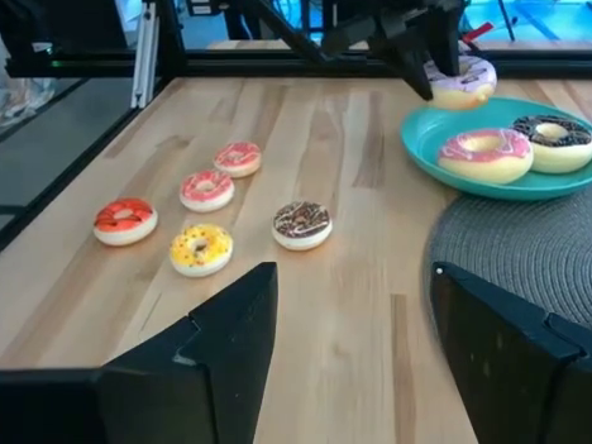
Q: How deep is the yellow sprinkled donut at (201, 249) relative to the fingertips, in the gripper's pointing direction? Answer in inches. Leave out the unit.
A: 7.6
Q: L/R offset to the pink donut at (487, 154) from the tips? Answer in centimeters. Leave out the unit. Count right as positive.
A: 12.9
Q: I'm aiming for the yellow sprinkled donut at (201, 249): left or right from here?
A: left
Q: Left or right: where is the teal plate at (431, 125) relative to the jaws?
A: right
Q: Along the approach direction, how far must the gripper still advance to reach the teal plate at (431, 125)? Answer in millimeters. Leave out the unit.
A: 374
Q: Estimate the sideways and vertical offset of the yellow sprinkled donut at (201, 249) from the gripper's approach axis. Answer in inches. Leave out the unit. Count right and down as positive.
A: -4.1, 3.2
